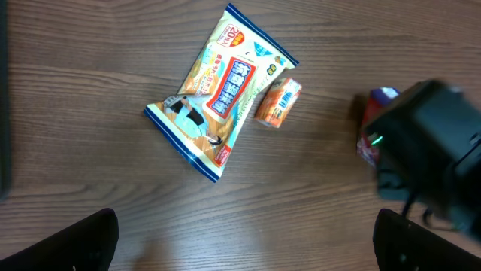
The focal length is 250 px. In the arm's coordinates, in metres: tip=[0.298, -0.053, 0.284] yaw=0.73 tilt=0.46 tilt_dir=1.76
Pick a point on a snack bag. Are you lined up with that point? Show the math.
Snack bag: at (198, 117)
Spot straight below the gripper: (195, 150)
Error right in the picture ≈ 0.005 m
Error up in the picture ≈ 0.043 m
Picture right, in the arm's axes = (cos(yaw), sin(yaw)) = (cos(0.73), sin(0.73)) = (0.745, 0.667)
Picture up, in the arm's axes = (-sin(yaw), cos(yaw)) = (-0.667, 0.745)
Move = error right × picture right + error up × picture up = 0.005 × (0.745, 0.667) + 0.043 × (-0.667, 0.745) = (-0.025, 0.035) m
Target = tip + move = (0.298, -0.053) + (-0.025, 0.035) = (0.273, -0.018) m
Length of the move = √((-0.025)² + 0.035²) = 0.043 m
Lined up (within 0.02 m)? 0.043 ≥ 0.02, so no
